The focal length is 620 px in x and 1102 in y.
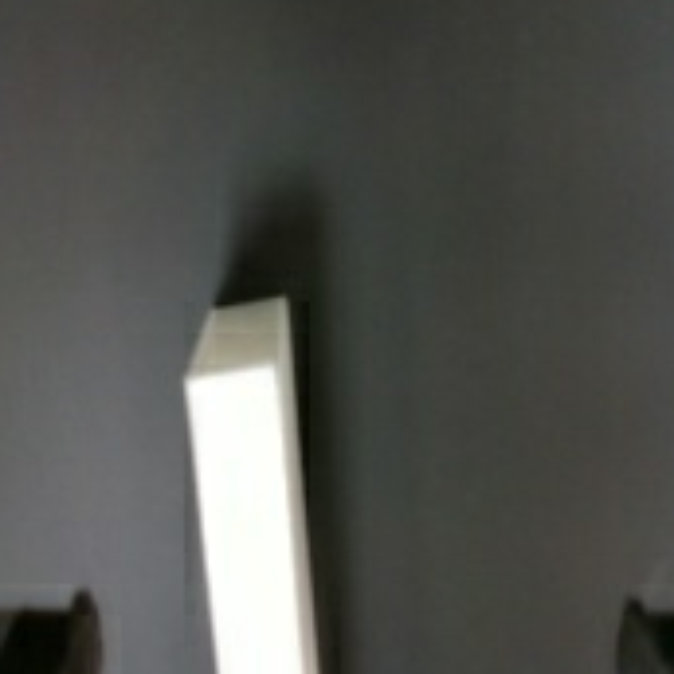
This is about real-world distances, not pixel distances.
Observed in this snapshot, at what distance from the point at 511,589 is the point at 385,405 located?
48 mm

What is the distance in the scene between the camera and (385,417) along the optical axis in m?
0.171

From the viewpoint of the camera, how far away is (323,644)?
183 mm

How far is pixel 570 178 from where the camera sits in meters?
0.159

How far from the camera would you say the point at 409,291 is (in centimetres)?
16.5

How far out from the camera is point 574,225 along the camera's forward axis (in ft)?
0.530

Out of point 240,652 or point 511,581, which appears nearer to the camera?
point 240,652

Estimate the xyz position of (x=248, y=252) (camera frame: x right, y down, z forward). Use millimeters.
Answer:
(-23, -13, 163)

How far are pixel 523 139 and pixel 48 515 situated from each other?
14.3 centimetres

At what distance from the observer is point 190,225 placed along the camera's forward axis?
16.2cm

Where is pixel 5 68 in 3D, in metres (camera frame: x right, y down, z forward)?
(-0.084, -0.038, 0.155)

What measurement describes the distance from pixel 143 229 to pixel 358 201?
0.187 feet

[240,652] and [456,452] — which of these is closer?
[240,652]

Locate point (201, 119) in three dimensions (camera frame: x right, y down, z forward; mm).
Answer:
(-35, -31, 157)

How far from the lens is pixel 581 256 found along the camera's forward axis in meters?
0.163

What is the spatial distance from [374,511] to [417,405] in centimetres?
2.1

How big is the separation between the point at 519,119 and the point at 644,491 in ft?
0.226

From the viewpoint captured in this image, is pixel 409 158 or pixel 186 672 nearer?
pixel 409 158

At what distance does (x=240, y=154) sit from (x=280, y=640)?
0.069 meters

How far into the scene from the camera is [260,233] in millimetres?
162

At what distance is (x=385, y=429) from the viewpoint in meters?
0.171
